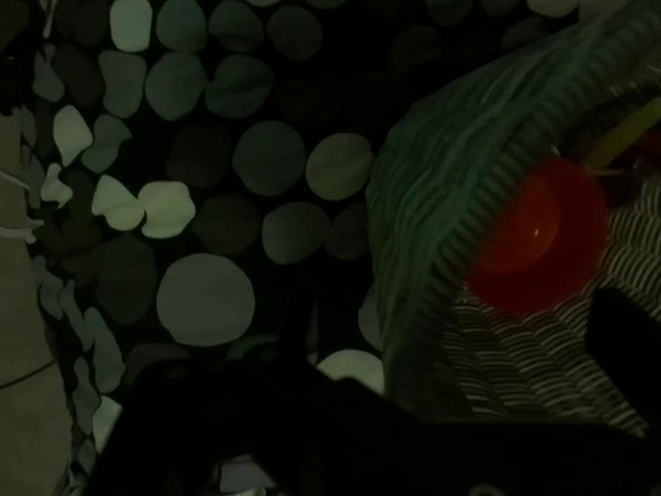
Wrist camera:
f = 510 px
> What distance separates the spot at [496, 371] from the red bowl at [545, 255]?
About 10.9cm
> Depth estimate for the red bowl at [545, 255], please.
About 40.3cm
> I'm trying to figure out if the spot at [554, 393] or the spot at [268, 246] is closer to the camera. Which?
The spot at [554, 393]
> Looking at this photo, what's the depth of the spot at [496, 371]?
About 35.9cm
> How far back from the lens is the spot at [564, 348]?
About 36.7cm
